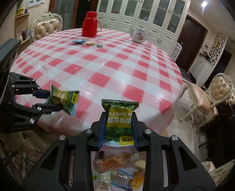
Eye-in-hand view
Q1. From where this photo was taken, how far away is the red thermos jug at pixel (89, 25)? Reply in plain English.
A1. The distance between the lens and the red thermos jug at pixel (89, 25) is 55.2 cm.

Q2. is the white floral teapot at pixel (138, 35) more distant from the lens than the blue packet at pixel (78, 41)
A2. yes

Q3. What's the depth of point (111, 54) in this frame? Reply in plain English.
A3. Point (111, 54) sits 41.2 cm from the camera.

